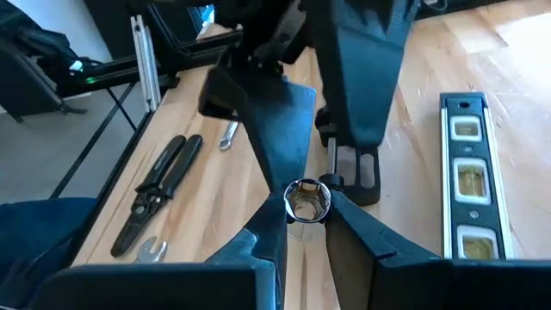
<question>Give me the depth of the small silver socket at (301, 200).</question>
<answer>Around 9.9 centimetres.</answer>
<question>Give me the depth of the level at (469, 176).</question>
<answer>Around 22.4 centimetres.</answer>
<question>Give me the depth of point (191, 213).</question>
<answer>Around 29.2 centimetres.</answer>
<question>Give me the depth of point (151, 247).</question>
<answer>Around 27.5 centimetres.</answer>
<question>Give me the depth of point (486, 43).</question>
<answer>Around 34.3 centimetres.</answer>
<question>Give me the depth of point (478, 286).</question>
<answer>Around 3.5 centimetres.</answer>
<question>What's the distance from my viewpoint to point (315, 197)?</question>
<answer>Around 10.0 centimetres.</answer>
<question>Estimate the distance that separates the level at (469, 176) and the small silver socket at (301, 200).</question>
<answer>Around 19.2 centimetres.</answer>
